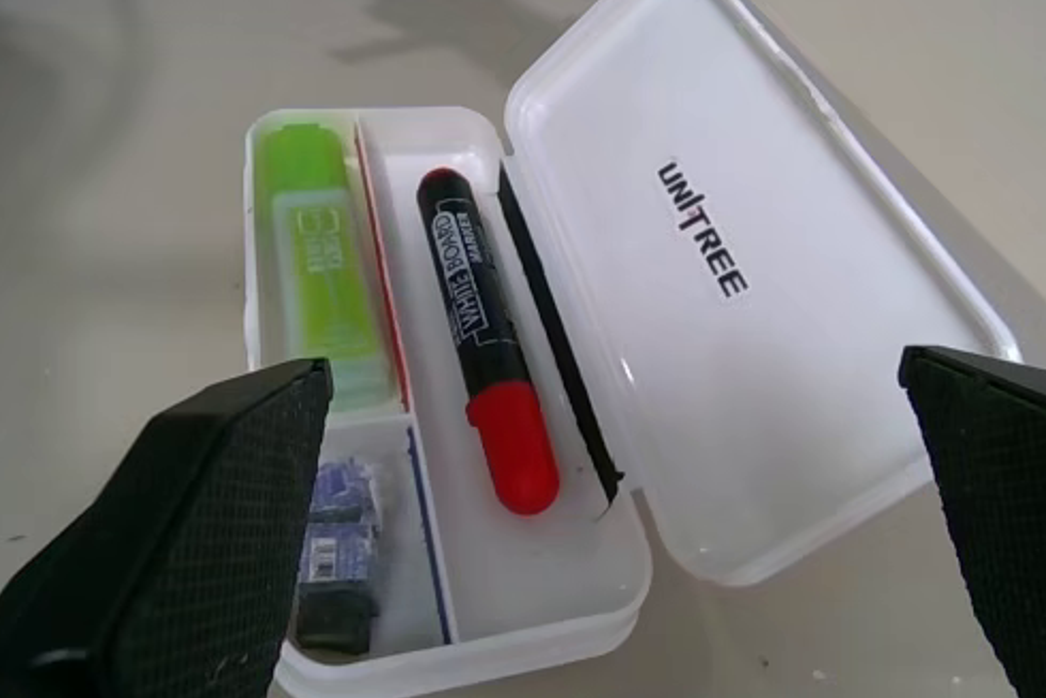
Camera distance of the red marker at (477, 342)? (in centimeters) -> approximately 23.8cm
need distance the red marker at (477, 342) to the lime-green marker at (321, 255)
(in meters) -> approximately 0.052m
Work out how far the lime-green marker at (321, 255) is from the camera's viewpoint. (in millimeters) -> approximately 243mm
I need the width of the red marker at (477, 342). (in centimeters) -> approximately 1.6cm
